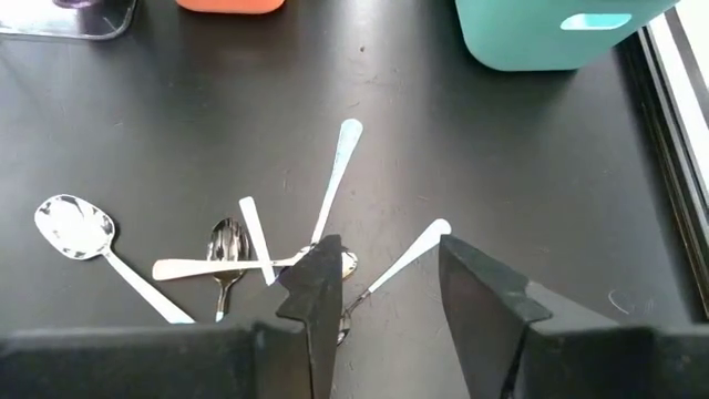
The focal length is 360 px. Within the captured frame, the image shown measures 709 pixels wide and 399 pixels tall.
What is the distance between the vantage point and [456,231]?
0.33 meters

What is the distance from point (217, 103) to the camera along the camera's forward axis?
352 mm

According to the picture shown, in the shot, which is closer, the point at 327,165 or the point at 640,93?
the point at 327,165

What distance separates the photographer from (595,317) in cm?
6.3

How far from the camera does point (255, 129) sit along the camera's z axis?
0.35 metres

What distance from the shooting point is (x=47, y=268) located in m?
0.29

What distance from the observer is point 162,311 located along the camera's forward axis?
28.0 cm

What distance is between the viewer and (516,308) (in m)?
0.07

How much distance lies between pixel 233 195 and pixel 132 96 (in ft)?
0.47

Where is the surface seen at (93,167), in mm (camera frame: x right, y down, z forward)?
(-232, -26, 320)

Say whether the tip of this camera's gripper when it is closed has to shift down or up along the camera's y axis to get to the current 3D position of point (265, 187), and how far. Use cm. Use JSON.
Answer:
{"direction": "up", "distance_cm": 2.7}

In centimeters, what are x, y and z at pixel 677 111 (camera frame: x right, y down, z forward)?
(34.7, -9.2, 38.3)

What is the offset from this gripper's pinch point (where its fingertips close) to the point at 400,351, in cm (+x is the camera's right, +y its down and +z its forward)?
(2.8, 10.8, 18.6)

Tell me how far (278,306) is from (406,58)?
376 millimetres

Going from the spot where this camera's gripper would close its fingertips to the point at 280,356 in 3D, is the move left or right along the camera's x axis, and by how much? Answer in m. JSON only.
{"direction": "left", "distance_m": 0.020}

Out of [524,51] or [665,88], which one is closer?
[524,51]

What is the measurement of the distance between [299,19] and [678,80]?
43.0 centimetres

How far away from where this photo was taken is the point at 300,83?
36.9 centimetres

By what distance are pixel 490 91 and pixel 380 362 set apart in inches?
11.60

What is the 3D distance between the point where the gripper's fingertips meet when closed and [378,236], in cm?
21.7

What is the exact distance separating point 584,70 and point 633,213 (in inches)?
6.73

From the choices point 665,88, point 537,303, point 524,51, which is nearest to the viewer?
point 537,303

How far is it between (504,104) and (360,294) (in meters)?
0.25

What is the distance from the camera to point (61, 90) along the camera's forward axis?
1.120 ft

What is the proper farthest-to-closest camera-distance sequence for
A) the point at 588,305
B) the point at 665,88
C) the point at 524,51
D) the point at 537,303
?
the point at 665,88 > the point at 524,51 > the point at 588,305 > the point at 537,303

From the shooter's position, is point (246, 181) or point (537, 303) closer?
point (537, 303)

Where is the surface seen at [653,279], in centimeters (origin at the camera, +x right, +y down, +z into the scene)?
(28.2, 7.8, 33.6)
